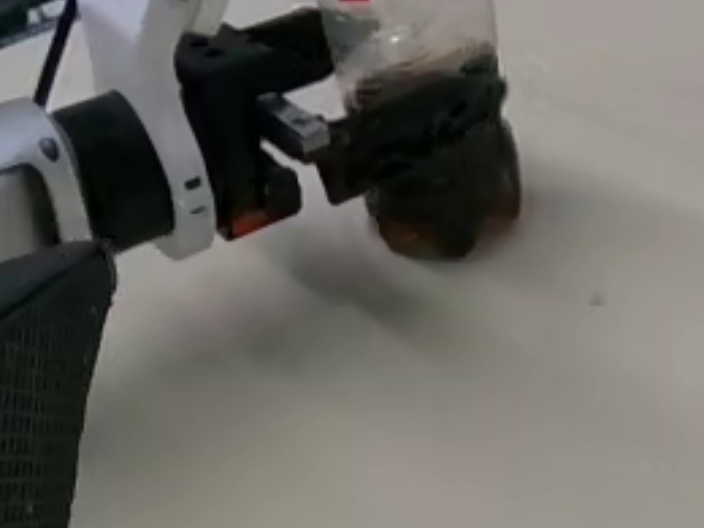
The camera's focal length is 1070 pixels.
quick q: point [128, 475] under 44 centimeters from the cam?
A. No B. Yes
B
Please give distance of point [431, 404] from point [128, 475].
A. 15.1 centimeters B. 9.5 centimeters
B
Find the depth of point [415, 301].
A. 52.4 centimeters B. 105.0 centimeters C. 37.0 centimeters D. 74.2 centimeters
C
